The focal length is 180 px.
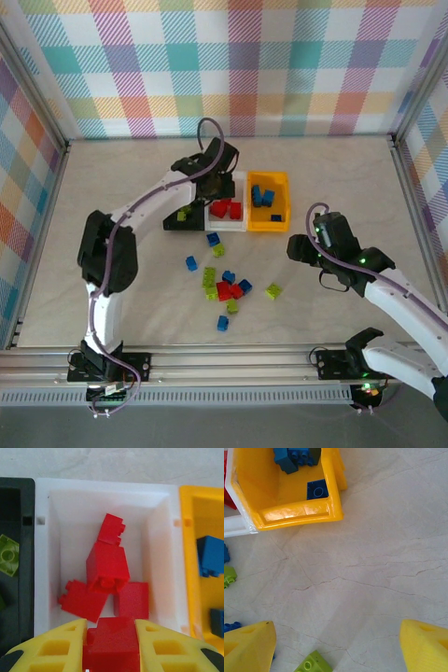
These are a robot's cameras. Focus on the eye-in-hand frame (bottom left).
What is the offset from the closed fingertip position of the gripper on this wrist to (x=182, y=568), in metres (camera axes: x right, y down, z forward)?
(0.059, -0.028, 0.061)

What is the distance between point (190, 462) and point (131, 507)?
0.15 m

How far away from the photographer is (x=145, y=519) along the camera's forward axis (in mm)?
215

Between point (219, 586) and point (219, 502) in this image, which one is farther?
point (219, 586)

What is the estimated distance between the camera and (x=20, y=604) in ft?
0.43

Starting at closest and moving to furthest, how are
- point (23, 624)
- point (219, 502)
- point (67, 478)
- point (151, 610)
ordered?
point (23, 624) < point (219, 502) < point (151, 610) < point (67, 478)

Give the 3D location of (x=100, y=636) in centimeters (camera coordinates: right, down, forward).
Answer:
(-0.5, 3.3, 7.8)

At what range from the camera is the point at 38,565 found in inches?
5.32

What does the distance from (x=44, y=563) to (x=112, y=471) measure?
0.16 metres

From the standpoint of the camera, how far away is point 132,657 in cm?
6.9

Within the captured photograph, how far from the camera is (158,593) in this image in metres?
0.18

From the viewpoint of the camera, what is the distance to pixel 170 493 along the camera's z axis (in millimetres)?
159

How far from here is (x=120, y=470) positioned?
0.24 metres

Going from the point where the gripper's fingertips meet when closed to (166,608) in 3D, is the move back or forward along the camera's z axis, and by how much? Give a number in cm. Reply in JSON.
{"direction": "forward", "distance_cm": 7.4}

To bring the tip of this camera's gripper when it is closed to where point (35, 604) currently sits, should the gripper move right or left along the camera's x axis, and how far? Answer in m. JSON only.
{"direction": "left", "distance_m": 0.055}

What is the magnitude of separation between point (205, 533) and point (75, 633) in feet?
0.74

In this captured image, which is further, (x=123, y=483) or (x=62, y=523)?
(x=62, y=523)

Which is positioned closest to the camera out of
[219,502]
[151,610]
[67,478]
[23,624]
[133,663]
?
[133,663]

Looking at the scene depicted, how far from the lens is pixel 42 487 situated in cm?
14.2

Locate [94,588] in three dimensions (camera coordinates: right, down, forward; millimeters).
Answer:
(-17, 28, 176)

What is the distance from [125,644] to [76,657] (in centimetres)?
2.0

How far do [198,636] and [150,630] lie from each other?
9.3 cm

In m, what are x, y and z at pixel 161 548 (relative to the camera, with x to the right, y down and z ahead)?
(0.047, -0.011, 0.177)

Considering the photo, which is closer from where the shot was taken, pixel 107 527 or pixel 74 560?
pixel 107 527

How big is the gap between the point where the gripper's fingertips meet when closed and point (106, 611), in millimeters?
125

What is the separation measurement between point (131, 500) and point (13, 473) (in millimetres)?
151

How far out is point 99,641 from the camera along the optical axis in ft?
0.25
